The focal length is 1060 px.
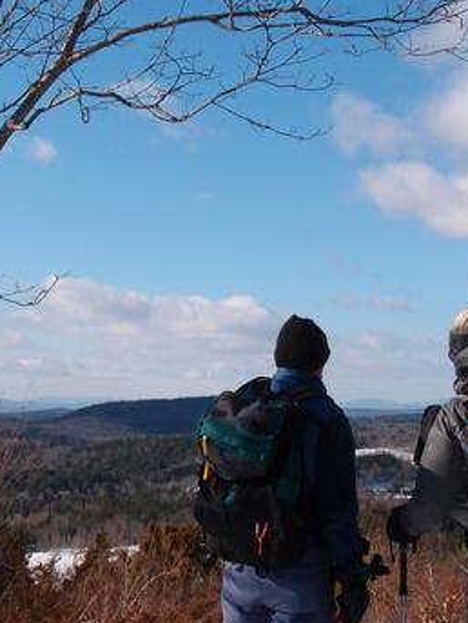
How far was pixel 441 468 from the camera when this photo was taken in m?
4.03

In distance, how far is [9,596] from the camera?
5671 millimetres

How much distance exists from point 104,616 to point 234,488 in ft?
8.16

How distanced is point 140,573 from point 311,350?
4342 mm

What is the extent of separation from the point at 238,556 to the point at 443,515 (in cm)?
78

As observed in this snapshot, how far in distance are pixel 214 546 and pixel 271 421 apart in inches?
21.6

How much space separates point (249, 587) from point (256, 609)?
9 cm

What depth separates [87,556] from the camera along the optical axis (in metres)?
6.34

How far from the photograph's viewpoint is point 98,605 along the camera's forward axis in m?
6.73

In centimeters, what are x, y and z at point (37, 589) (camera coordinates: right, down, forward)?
(-101, 142, 562)

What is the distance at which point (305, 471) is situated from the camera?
3.95 meters

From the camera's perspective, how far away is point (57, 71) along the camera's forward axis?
6557 mm

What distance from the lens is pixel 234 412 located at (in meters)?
4.03

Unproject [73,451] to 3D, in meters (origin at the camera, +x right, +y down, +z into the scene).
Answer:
(-9.48, 8.23, 63.90)

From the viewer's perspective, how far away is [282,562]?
12.8ft

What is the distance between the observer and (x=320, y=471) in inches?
155

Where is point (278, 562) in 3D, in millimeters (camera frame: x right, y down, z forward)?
(162, 900, 3911)
